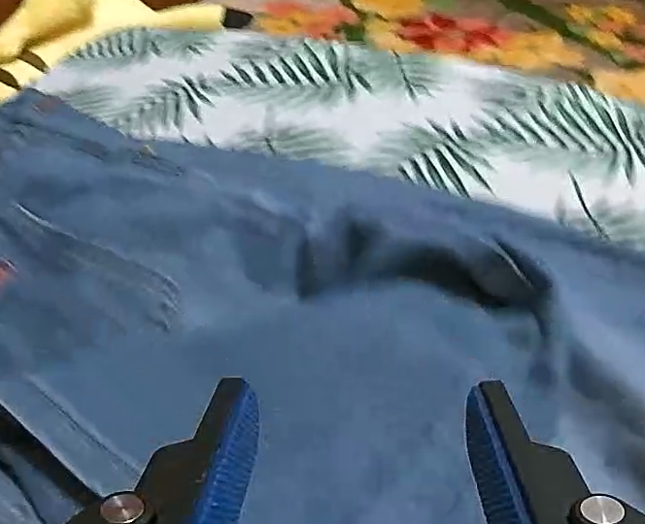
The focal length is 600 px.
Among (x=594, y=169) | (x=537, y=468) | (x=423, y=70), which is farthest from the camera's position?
(x=423, y=70)

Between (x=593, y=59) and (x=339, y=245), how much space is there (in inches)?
37.53

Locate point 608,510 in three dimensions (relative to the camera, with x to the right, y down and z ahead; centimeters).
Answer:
(3.7, 3.3, 7.0)

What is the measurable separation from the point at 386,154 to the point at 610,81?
0.78 meters

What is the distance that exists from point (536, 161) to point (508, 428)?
274 mm

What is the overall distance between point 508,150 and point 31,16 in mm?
619

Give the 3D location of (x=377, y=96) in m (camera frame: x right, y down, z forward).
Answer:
(0.036, -0.111, 0.405)

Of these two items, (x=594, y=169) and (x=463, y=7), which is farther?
(x=463, y=7)

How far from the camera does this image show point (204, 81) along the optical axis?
0.44m

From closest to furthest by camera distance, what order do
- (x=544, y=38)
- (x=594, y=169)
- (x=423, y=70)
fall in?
(x=594, y=169) → (x=423, y=70) → (x=544, y=38)

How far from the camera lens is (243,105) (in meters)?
0.41

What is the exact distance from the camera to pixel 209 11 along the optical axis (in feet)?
2.75

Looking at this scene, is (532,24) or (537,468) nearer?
(537,468)

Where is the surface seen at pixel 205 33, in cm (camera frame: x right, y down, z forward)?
(-10.4, -19.8, 50.6)

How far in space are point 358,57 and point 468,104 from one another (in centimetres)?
10.4

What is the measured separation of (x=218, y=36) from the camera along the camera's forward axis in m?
0.50

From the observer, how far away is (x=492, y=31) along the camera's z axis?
1088mm

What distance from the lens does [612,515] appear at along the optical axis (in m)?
0.07

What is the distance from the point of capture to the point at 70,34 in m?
0.70

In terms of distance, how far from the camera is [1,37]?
2.103 feet

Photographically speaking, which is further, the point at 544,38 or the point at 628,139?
the point at 544,38

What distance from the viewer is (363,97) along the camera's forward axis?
40.4cm

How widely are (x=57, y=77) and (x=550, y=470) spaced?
507 millimetres
